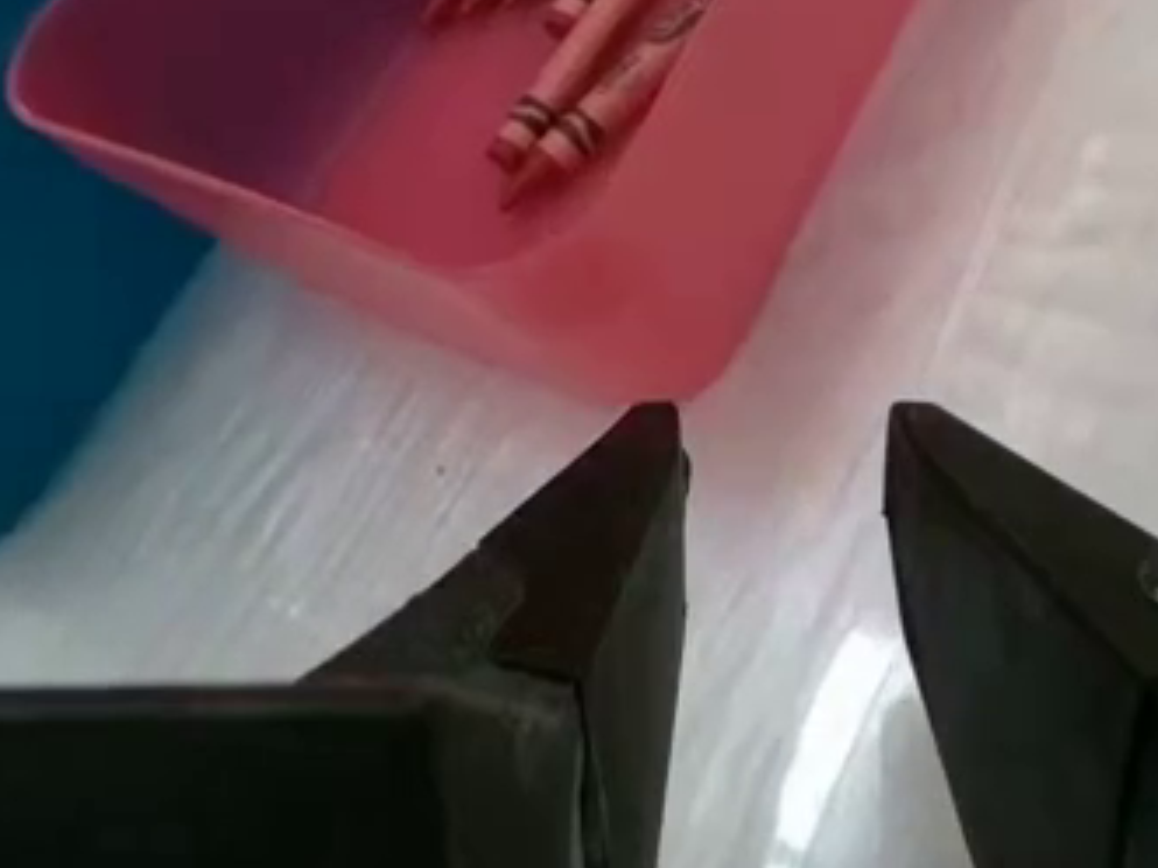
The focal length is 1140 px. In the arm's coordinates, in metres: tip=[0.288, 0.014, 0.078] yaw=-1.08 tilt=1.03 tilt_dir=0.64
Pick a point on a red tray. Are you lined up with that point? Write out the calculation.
Red tray: at (285, 148)
Where the gripper would land if lowered straight down: (873, 695)
Offset right in the image ≈ -0.112 m
Offset up in the image ≈ 0.120 m
Image right, in the arm's axes = (cos(yaw), sin(yaw)) = (cos(-1.08), sin(-1.08)) = (0.471, -0.882)
Image up, in the arm's axes = (-sin(yaw), cos(yaw)) = (0.882, 0.471)
Move = offset right * image right + offset up * image up = -0.112 * (0.471, -0.882) + 0.120 * (0.882, 0.471) = (0.053, 0.155) m
Goal = tip + move = (0.288, 0.014) + (0.053, 0.155) = (0.341, 0.169) m
Length of the move = sqrt(0.053^2 + 0.155^2) = 0.164 m
Lined up (within 0.02 m)? 0.164 >= 0.02, so no
